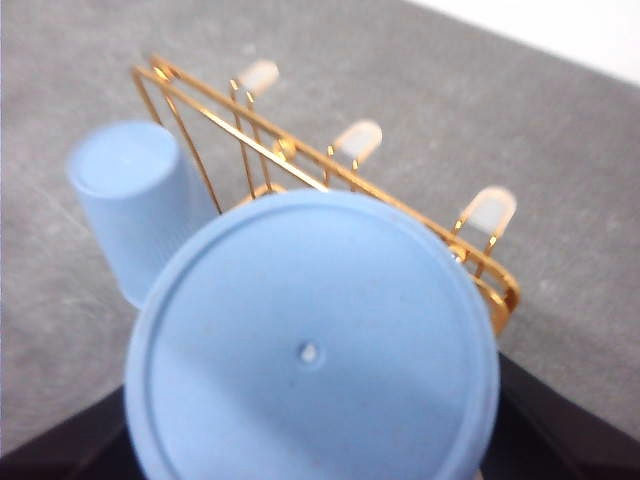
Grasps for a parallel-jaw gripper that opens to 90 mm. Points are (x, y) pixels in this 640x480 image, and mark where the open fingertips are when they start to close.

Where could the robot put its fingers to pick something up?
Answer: [[247, 109], [282, 67]]

